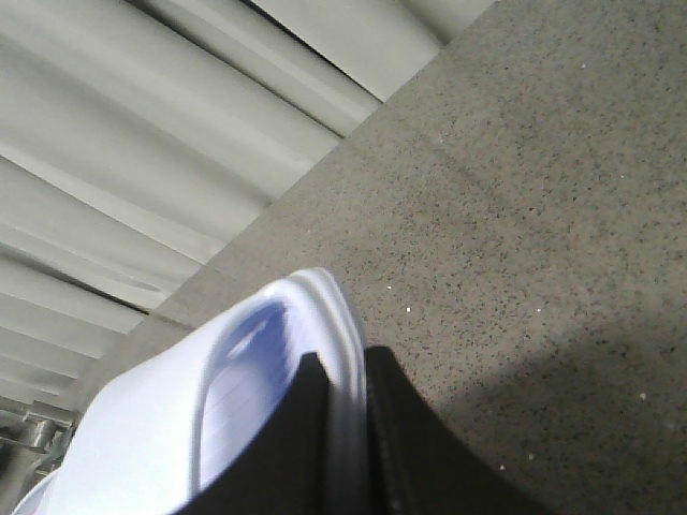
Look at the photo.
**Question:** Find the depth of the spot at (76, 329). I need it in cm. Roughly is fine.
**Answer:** Roughly 108 cm from the viewpoint.

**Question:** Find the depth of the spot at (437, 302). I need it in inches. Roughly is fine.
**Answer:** 16 in, roughly.

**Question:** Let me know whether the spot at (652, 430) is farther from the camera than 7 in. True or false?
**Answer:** True

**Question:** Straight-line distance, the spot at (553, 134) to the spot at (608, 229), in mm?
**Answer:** Straight line: 100 mm.

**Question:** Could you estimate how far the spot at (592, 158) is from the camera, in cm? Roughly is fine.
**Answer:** Approximately 34 cm.

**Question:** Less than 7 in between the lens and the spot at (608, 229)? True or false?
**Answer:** False

